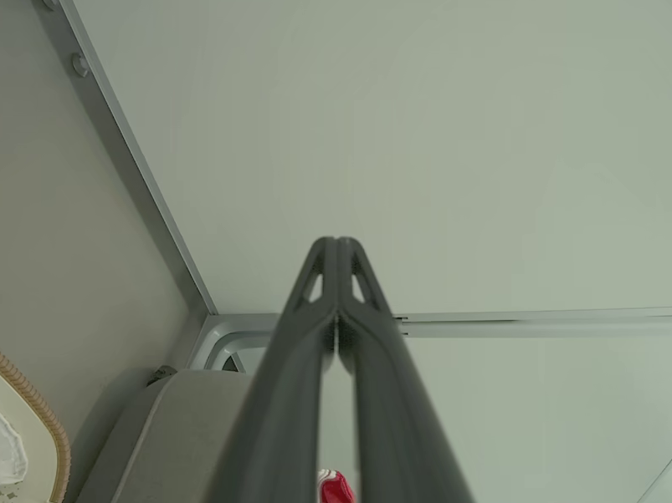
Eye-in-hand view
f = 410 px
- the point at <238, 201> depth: 73 cm
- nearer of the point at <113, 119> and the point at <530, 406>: the point at <113, 119>
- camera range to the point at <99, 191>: 71 cm
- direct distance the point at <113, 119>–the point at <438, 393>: 89 cm
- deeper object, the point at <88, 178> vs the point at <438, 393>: the point at <438, 393>
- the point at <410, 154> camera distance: 65 cm
